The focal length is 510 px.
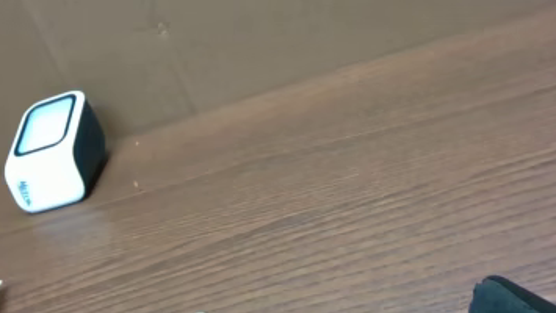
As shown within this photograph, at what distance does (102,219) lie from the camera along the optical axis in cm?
50.5

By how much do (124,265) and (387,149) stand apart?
246 millimetres

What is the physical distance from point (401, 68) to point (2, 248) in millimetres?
472

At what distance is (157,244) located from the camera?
1.443 ft

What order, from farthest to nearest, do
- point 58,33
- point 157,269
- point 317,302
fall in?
point 58,33, point 157,269, point 317,302

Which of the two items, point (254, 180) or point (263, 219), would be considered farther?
point (254, 180)

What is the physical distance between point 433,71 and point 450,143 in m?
0.139

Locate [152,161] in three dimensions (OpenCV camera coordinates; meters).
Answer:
(-0.145, 0.006, 0.577)

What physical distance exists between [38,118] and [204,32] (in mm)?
225

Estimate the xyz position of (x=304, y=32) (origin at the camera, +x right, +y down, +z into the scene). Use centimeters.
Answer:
(3.1, -14.8, 59.7)

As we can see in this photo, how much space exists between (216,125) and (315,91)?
123mm

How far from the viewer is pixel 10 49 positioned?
613 mm

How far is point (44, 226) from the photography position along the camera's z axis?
0.531 metres

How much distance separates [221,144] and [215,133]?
3.3 cm

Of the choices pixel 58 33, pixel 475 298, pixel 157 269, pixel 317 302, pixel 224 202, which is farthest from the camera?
pixel 58 33

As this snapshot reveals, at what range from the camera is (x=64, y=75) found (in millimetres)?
633

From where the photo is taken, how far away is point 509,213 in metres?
0.347

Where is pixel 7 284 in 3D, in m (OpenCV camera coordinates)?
(-0.253, 0.120, 0.462)

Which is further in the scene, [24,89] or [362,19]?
[24,89]

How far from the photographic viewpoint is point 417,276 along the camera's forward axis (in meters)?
0.327

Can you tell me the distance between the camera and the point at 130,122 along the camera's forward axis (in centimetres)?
66.9

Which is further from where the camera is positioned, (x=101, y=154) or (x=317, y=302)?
(x=101, y=154)

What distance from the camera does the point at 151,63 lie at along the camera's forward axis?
621 millimetres
